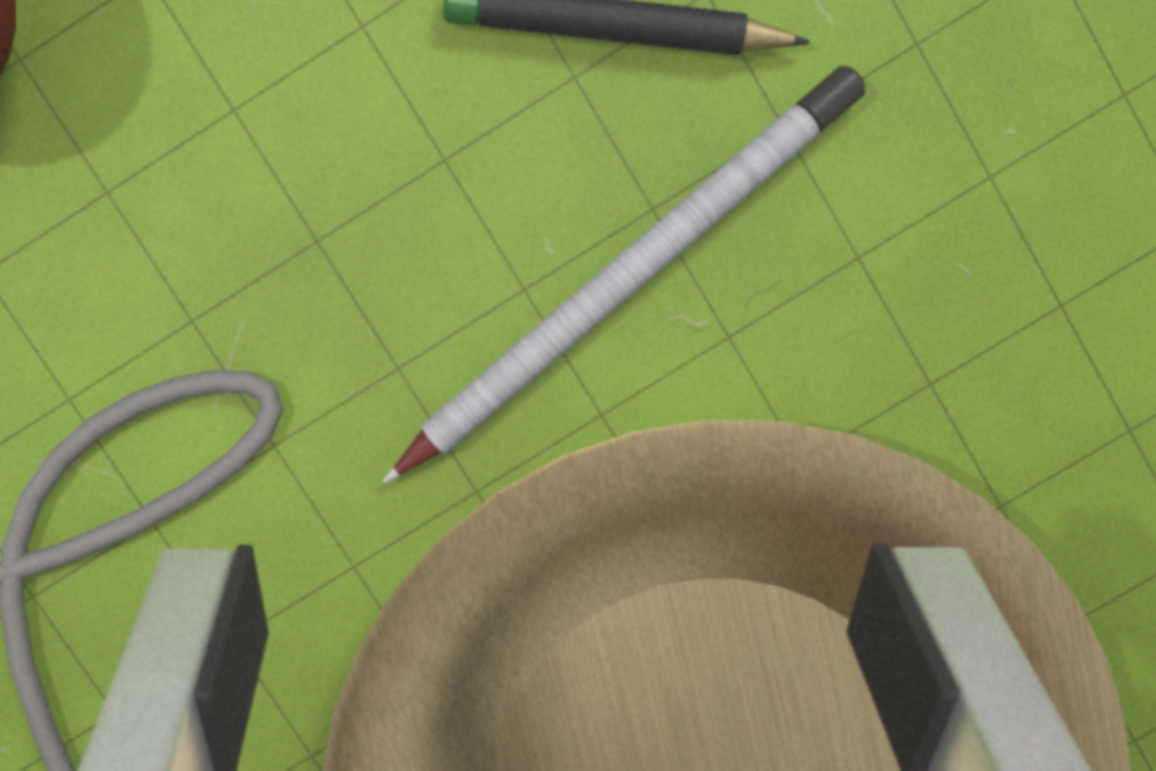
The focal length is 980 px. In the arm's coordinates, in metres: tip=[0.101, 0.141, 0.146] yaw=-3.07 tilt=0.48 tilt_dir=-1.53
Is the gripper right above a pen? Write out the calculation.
Pen: pixel (635, 266)
Going straight down, the gripper lands at: (520, 443)
Error right in the picture ≈ 0.026 m
Error up in the picture ≈ 0.044 m
Picture right, in the arm's axes = (cos(yaw), sin(yaw)) = (cos(-3.07), sin(-3.07)) = (-0.997, -0.072)
Picture up, in the arm's axes = (-sin(yaw), cos(yaw)) = (0.072, -0.997)
Move = error right × picture right + error up × picture up = 0.026 × (-0.997, -0.072) + 0.044 × (0.072, -0.997) = (-0.023, -0.046) m
New position = tip + move = (0.101, 0.141) + (-0.023, -0.046) = (0.078, 0.095) m
Length of the move = √((-0.023)² + (-0.046)²) = 0.051 m
Lined up (within 0.02 m)? 0.051 ≥ 0.02, so no
